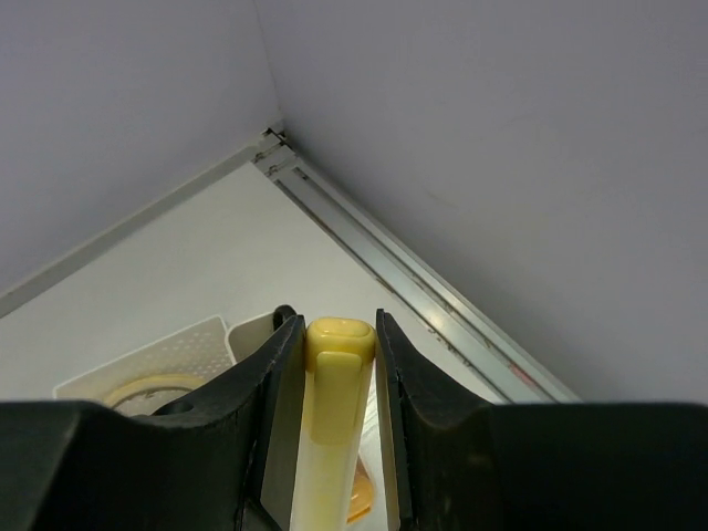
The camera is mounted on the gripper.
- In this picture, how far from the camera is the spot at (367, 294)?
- approximately 43.0 centimetres
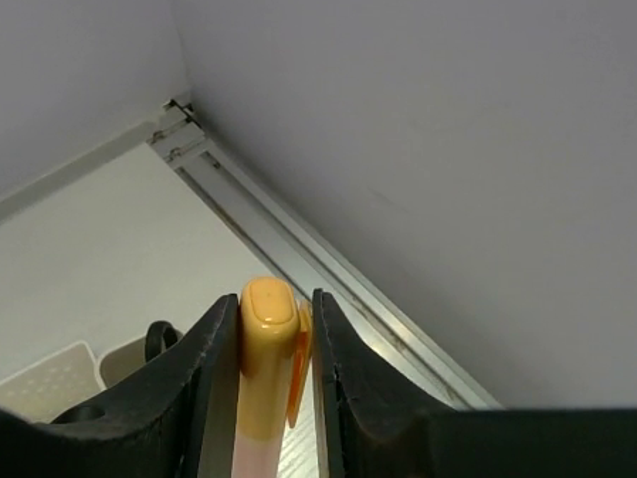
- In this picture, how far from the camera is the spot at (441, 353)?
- approximately 43.2 centimetres
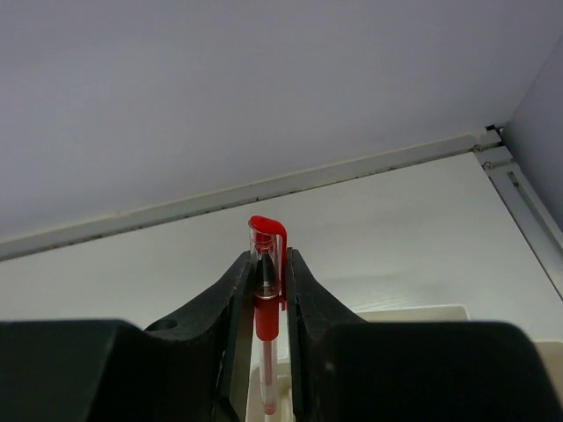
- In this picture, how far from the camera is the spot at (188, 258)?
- approximately 42.4 centimetres
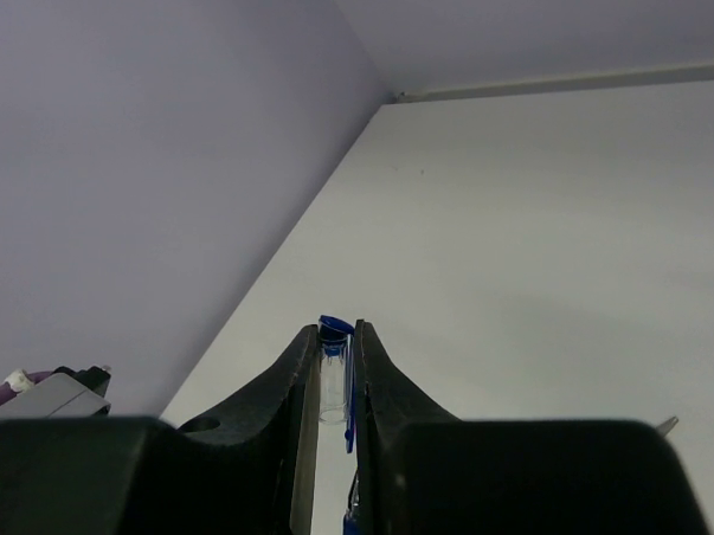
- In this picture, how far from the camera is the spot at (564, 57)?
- approximately 57.2 centimetres
